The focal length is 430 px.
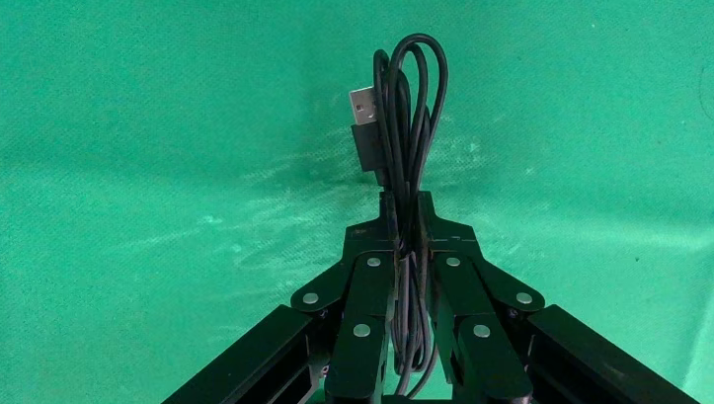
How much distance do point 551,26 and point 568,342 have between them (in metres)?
0.147

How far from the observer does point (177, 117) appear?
7.04 inches

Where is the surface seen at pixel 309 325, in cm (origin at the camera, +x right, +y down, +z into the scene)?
(-1.0, 2.7, 9.4)

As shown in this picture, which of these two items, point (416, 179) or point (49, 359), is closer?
point (416, 179)

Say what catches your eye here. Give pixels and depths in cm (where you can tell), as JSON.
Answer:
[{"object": "thin bundled cable", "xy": [408, 112]}, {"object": "flat USB plug", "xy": [361, 112], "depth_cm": 15.2}]

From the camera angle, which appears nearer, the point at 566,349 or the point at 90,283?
the point at 566,349

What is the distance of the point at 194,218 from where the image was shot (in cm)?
18.9

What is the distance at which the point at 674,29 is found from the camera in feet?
0.605

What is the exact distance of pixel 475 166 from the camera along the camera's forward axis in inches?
7.58

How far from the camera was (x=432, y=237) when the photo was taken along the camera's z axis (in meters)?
0.129

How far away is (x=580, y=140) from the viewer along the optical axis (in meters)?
0.193

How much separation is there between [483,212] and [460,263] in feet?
0.296

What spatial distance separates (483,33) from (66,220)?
0.192 meters

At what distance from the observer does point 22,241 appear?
0.186 meters

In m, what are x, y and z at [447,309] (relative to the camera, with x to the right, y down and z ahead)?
(0.021, 0.025, 0.097)

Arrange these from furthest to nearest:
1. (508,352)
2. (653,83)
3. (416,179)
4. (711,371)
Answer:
(711,371) > (653,83) > (416,179) > (508,352)

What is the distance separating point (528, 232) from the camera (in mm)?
202

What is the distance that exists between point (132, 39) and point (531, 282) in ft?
0.673
